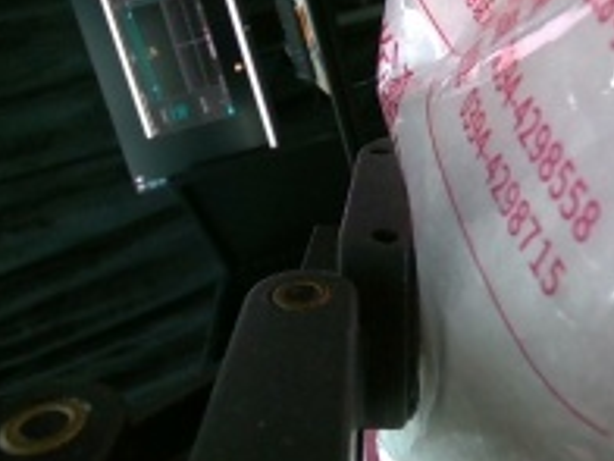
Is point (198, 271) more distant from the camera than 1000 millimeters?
Yes
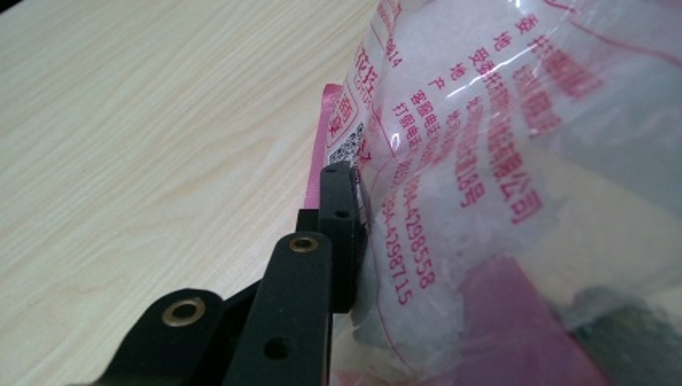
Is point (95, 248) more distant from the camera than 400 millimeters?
No
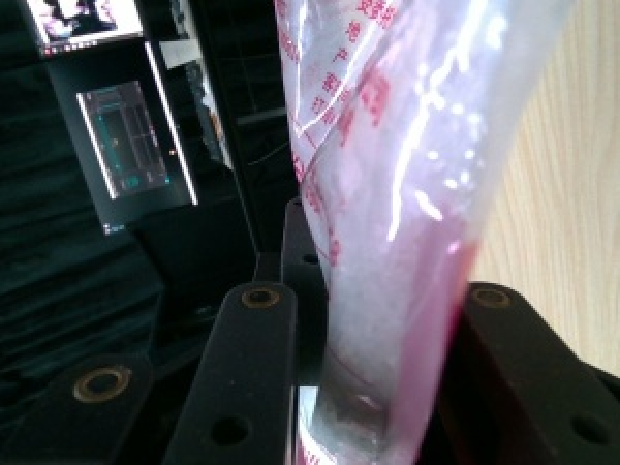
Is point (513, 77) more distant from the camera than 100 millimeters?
No
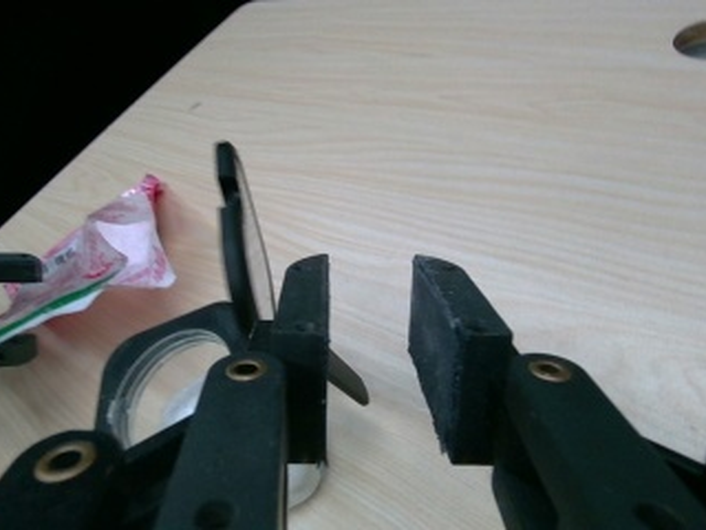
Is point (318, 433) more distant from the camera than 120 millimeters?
No
